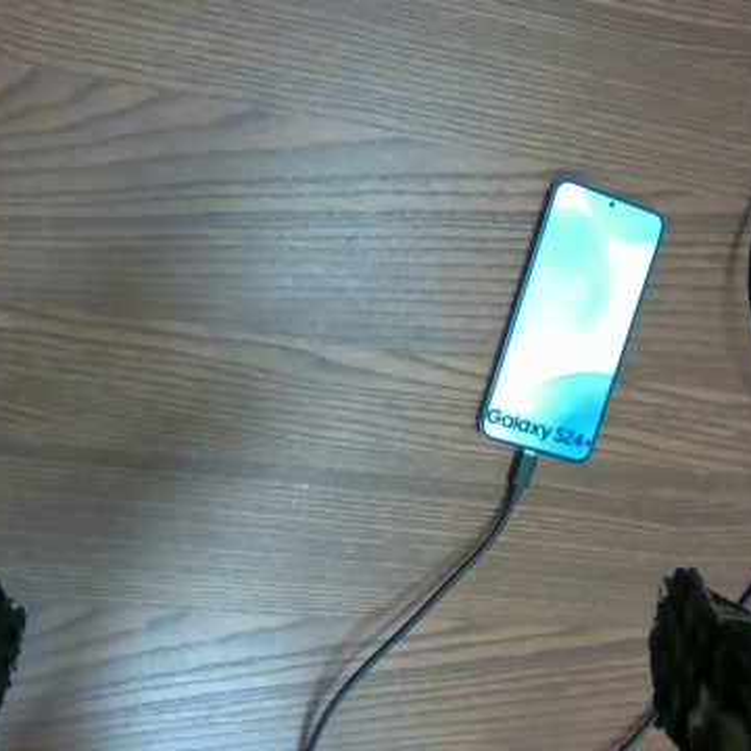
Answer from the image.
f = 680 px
What's the end-to-end length of the phone? Round it.
16 centimeters.
Guess how far the phone is from the lens. Round it.
40 centimeters.
